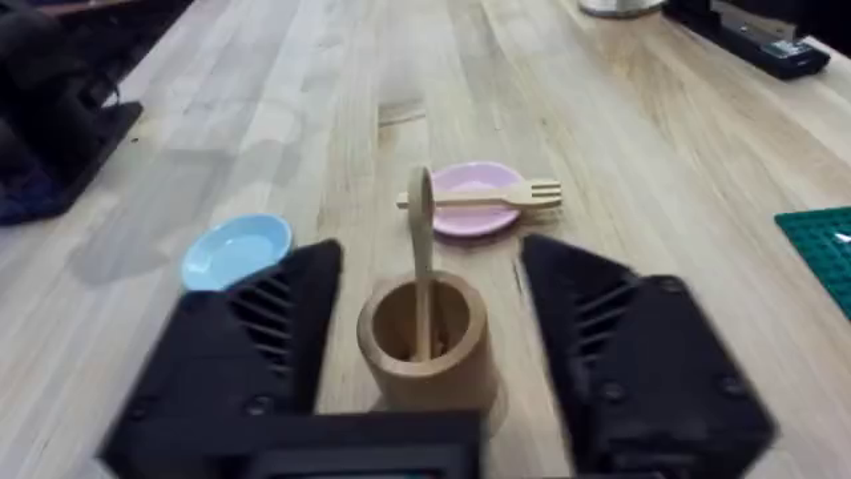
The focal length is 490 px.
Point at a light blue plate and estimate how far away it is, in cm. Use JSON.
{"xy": [238, 250], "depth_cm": 35.5}
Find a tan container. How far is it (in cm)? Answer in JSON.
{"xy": [428, 387], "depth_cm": 20.0}
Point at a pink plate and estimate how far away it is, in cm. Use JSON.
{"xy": [468, 221], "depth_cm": 33.0}
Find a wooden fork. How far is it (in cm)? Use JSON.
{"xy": [486, 200], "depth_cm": 32.9}
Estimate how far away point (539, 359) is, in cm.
25.2
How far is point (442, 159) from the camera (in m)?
0.401
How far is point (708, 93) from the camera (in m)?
0.404
